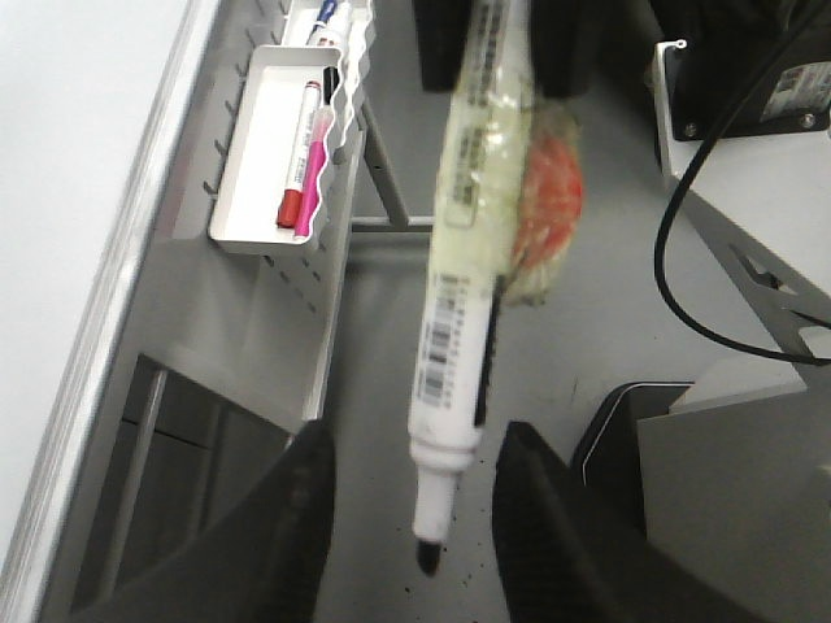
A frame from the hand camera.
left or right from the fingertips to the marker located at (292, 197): left
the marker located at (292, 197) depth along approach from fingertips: 42 centimeters
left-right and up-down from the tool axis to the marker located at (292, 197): 9 centimeters left; 4 centimeters down
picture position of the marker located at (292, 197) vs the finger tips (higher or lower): higher
